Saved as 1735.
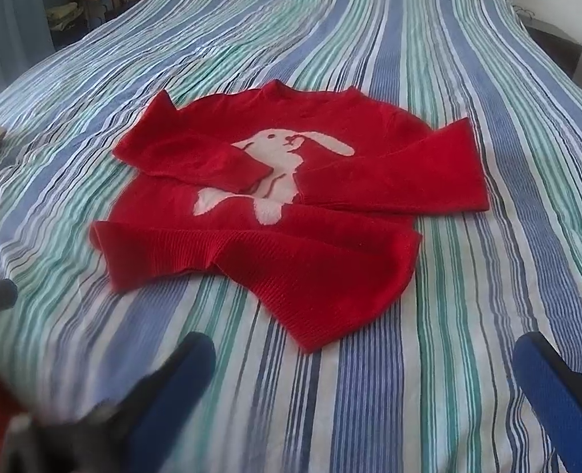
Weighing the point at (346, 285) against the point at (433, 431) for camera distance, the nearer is the point at (433, 431).
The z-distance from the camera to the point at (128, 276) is 12.4 inches.
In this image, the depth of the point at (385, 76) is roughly 22.9 inches.
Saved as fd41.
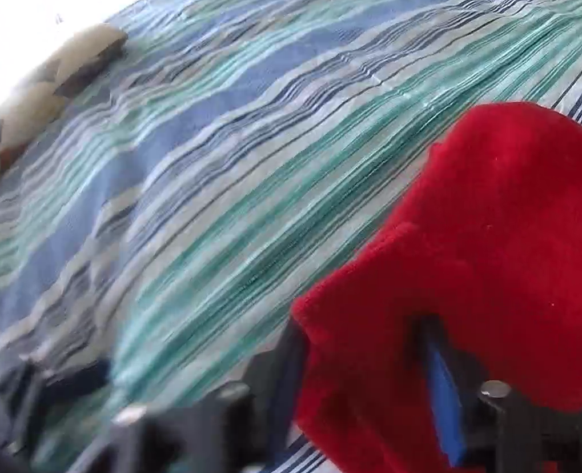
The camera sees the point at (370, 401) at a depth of 3.9 inches.
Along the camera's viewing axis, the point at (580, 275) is 3.9 inches out.
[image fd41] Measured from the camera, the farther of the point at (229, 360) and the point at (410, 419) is the point at (229, 360).
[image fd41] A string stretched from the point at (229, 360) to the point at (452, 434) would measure 4.0 inches.
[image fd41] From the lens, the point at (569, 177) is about 4.7 inches away.
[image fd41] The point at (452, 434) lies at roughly 2.4 inches from the camera.
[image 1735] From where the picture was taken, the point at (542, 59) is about 27.4 inches away.
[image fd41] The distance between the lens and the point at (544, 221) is 4.5 inches.
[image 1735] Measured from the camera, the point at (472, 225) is 13.3 inches away.
